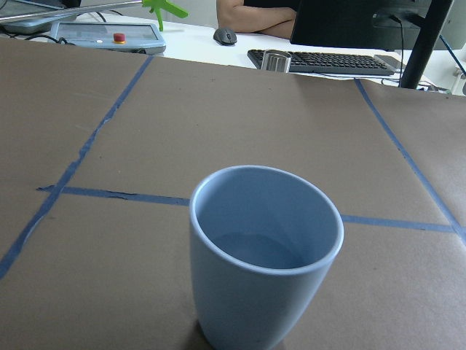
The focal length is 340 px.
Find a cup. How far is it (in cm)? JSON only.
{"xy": [266, 237], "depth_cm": 22.0}
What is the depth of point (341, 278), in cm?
27.5
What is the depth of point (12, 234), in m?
0.270
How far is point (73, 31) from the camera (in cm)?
93.8
